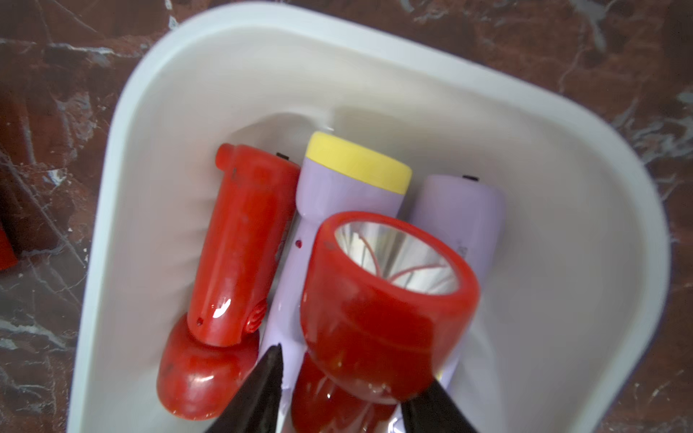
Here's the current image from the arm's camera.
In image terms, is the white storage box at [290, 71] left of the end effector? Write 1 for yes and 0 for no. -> 1
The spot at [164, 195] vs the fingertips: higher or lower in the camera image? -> higher
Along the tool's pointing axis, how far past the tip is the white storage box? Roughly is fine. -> 3 cm
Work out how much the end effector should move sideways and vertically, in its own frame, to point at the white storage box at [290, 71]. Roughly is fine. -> 2 cm to the left, then 9 cm up
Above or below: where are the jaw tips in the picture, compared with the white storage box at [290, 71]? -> below
